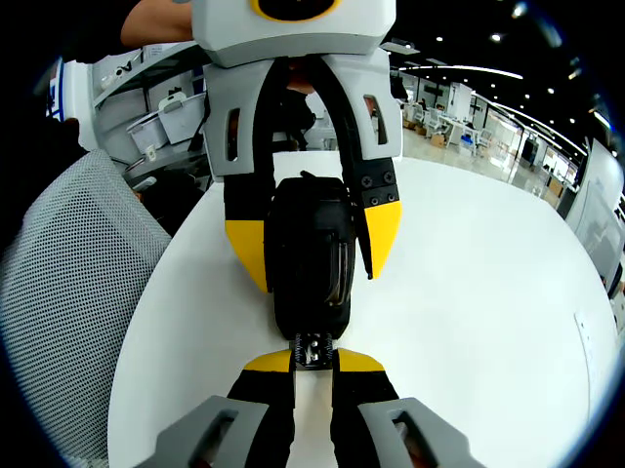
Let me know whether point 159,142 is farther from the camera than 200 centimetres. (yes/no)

No

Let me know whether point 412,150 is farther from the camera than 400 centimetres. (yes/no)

No

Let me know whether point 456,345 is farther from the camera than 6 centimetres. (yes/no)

Yes

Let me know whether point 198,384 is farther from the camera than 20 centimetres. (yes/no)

No

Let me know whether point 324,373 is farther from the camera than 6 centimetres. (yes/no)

Yes

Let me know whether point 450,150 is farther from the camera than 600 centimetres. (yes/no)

No

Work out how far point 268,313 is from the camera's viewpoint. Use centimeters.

14.9 centimetres

